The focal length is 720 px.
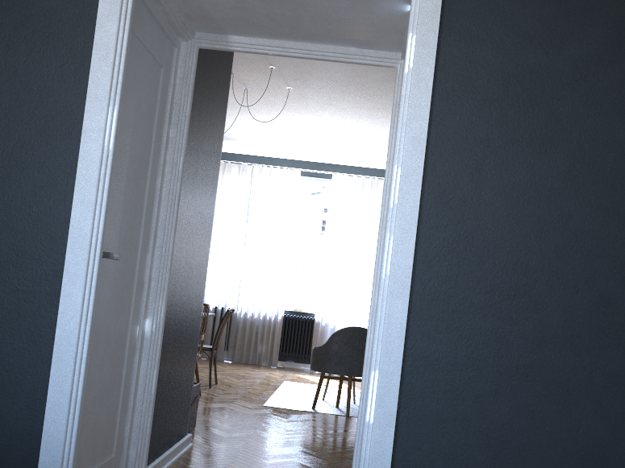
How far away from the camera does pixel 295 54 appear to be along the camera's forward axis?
348 centimetres

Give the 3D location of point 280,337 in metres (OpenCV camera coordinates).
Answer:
(-0.45, 1.45, 9.89)

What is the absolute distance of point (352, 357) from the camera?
6.39 metres

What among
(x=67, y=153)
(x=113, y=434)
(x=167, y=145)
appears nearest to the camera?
(x=67, y=153)

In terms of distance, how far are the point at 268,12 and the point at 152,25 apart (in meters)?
0.50

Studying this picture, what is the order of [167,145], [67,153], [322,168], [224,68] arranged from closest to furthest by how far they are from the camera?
[67,153]
[167,145]
[224,68]
[322,168]

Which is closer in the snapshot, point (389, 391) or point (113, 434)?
point (389, 391)

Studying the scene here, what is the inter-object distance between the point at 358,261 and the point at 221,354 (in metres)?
2.30

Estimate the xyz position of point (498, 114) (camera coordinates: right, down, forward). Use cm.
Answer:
(64, -41, 245)

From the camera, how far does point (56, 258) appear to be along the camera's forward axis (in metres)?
2.49

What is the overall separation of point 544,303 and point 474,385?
364 millimetres

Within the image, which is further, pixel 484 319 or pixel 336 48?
pixel 336 48

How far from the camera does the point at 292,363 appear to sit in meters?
9.99

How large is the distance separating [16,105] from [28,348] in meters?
0.84

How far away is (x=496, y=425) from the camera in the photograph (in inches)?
92.4

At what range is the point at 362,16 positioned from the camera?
3.06m

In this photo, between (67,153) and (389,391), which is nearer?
(389,391)

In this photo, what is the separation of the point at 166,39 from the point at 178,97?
28 cm

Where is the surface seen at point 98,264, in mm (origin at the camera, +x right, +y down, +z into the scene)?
(-735, 107, 2481)

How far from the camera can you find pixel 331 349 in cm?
643

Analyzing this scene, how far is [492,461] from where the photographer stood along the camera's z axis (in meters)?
2.34

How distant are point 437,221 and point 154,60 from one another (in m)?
1.53

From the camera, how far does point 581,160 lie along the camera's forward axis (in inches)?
95.0
